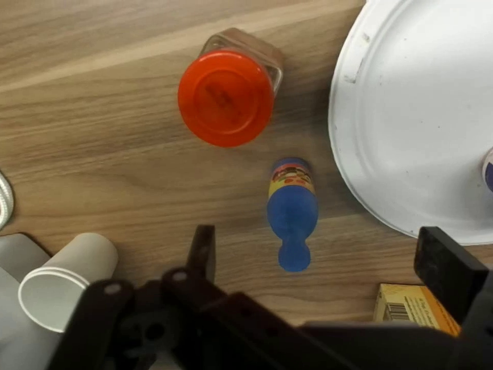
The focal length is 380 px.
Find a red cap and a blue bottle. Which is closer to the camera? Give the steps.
Red cap: at (225, 86), depth ~ 16.5 cm
Blue bottle: at (291, 201), depth ~ 22.8 cm
Depths: 16.5 < 22.8
Answer: red cap
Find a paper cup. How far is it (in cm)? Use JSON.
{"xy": [53, 285], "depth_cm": 30.0}
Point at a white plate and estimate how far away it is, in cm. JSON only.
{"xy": [453, 82], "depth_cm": 25.6}
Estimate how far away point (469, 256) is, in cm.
12.9
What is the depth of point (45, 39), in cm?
26.8
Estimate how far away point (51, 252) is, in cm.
35.3
